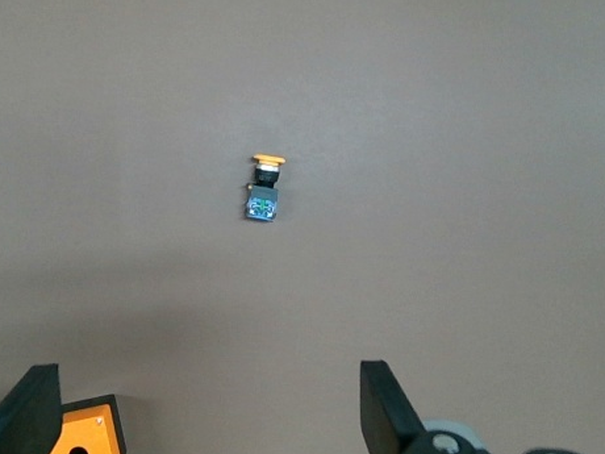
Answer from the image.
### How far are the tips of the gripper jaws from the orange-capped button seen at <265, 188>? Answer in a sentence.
I estimate 0.44 m.

